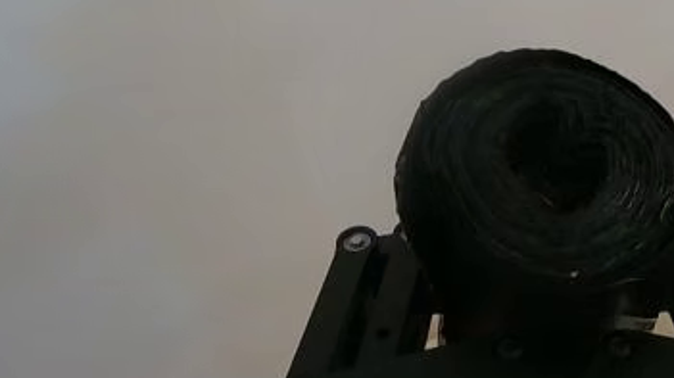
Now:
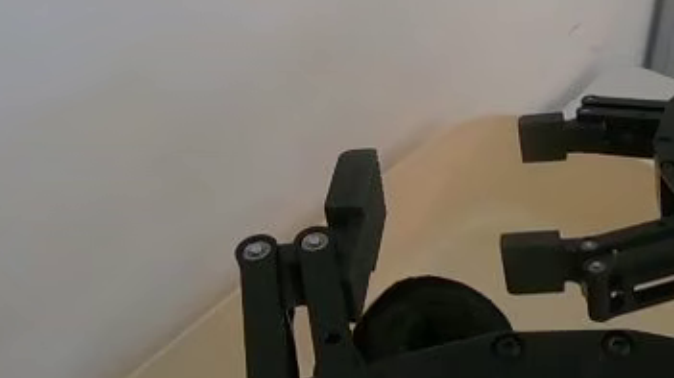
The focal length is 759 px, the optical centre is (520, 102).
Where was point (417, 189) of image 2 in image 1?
hidden
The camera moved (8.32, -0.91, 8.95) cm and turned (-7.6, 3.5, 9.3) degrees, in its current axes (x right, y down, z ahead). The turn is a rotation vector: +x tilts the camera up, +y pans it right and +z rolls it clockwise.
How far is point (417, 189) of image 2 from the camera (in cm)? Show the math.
Same point in image 1: hidden, so can't triangulate
Estimated depth ≈ 45.6 cm
